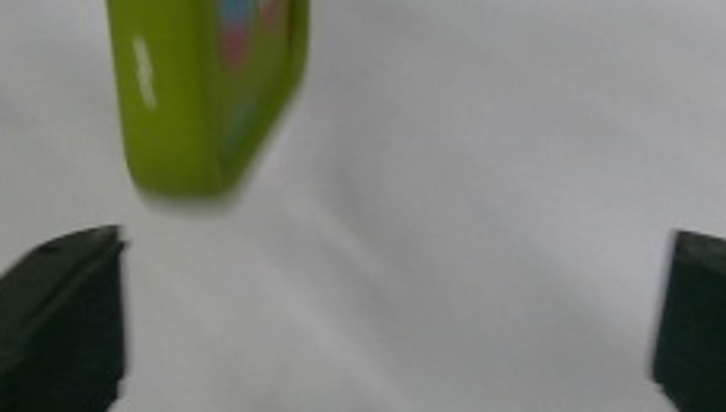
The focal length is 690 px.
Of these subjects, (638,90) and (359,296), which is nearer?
(359,296)

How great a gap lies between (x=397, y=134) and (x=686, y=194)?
80 mm

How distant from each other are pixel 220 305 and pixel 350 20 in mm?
116

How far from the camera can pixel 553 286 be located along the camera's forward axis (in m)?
0.17

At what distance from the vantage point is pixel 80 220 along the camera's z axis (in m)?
0.19

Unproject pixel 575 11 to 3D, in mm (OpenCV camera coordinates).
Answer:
(72, -66, 239)

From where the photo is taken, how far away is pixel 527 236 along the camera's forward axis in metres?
0.18

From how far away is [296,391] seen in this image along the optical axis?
0.517ft

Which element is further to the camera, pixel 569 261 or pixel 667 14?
pixel 667 14

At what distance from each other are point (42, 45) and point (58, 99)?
0.100 ft

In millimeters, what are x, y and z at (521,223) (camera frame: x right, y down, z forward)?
(42, 5, 186)

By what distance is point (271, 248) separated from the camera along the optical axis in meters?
0.18

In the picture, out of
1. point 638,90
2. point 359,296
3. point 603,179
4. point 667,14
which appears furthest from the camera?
point 667,14

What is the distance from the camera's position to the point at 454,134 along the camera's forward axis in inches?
8.09

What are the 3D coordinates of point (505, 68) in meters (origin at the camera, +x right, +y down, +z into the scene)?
(0.045, -0.044, 0.222)

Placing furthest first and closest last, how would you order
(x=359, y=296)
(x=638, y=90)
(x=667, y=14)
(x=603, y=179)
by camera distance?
(x=667, y=14), (x=638, y=90), (x=603, y=179), (x=359, y=296)

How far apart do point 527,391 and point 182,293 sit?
0.09 metres

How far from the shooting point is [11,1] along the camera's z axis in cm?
25.0

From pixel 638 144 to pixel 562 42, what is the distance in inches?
1.84

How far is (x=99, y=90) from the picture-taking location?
21.9 cm

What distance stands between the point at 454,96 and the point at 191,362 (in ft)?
0.37

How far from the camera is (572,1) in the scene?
24.2 cm

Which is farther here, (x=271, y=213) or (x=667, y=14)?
(x=667, y=14)
